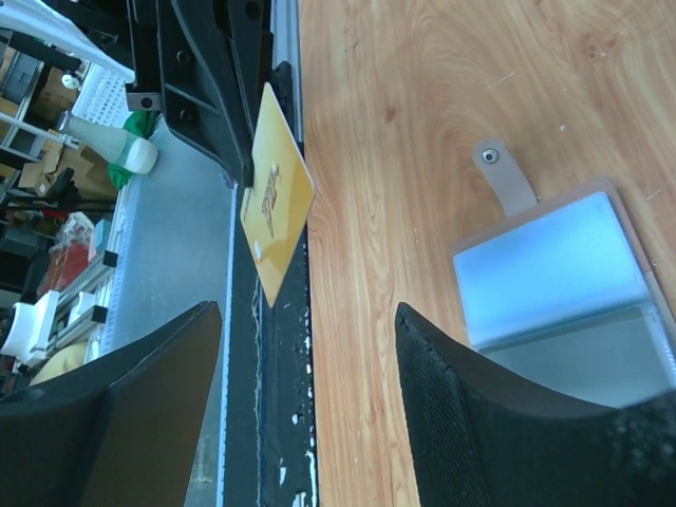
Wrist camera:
distance from camera to the spot at [348, 397]: 34 centimeters.
distance from camera to the spot at [23, 300]: 372 centimeters.
distance from camera to the spot at [662, 111]: 25 centimeters.
distance from camera to the spot at [23, 132]: 398 centimeters.
distance from camera to the spot at [141, 165]: 84 centimeters.
